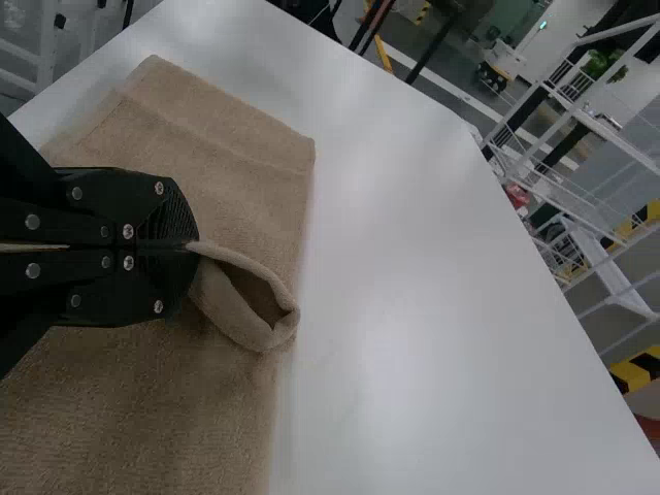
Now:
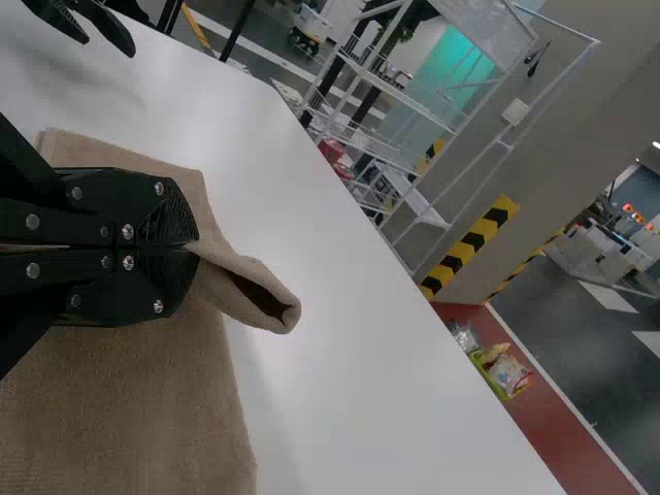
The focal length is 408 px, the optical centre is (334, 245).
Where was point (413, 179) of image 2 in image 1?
[608, 245]
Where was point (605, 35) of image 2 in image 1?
out of view
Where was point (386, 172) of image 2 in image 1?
[573, 232]
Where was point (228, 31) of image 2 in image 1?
[414, 62]
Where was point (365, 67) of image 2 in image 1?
[579, 102]
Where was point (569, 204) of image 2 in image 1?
out of view
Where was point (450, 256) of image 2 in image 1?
[649, 355]
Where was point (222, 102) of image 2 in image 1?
[394, 127]
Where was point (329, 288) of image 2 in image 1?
[517, 478]
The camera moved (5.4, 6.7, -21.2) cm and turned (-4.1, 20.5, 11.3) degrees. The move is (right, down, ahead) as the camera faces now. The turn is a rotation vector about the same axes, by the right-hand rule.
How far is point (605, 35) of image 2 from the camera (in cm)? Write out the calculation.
In image 1: out of view, so can't triangulate
Depth ≈ 193.9 cm
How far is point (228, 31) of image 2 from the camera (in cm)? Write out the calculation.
In image 1: (414, 62)
Lens distortion: small
With the camera's turn undone = (414, 62) rotated by (4.1, -20.5, -11.3) degrees = (225, 25)
Shift in y = 25 − 31 = -6 px, too small to triangulate
Depth ≈ 539.7 cm
